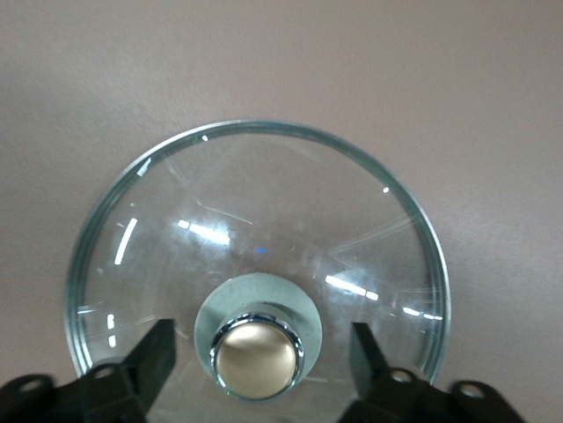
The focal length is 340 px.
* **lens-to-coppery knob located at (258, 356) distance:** 16 centimeters
